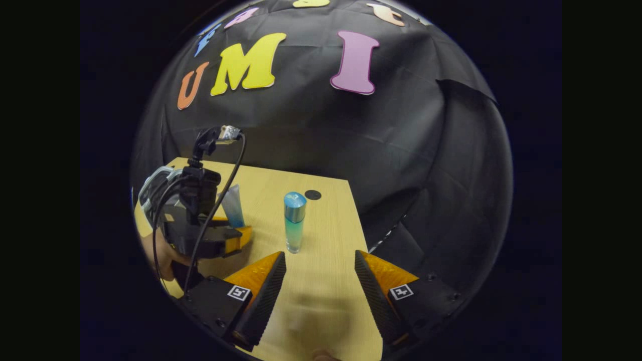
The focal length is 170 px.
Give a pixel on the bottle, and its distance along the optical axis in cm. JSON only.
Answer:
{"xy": [294, 220], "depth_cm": 24.6}

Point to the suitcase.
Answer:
[153, 188]

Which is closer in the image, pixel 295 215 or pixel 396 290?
pixel 396 290

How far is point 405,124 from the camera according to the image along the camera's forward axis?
0.54 m

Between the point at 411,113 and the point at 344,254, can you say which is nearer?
the point at 344,254

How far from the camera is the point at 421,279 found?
0.07 meters

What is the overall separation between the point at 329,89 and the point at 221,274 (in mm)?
670

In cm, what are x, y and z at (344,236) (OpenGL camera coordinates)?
(5.9, -15.8, -38.5)

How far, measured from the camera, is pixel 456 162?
1.600 feet

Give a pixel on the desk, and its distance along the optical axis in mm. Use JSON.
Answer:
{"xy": [326, 240], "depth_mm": 365}

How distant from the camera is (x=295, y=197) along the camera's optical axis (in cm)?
23.8

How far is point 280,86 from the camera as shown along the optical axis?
461mm

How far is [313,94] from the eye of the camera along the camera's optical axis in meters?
0.47

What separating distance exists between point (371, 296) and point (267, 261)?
92 millimetres

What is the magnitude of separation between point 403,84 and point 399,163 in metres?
0.39

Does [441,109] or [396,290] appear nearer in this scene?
[396,290]

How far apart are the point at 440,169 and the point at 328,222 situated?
22.78 inches

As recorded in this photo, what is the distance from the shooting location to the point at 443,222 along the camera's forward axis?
1.766 feet

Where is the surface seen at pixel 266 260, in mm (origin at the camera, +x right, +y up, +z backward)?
(-51, -79, -119)

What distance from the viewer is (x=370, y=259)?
0.12 metres

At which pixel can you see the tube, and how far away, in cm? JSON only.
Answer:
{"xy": [232, 205], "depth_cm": 26.3}
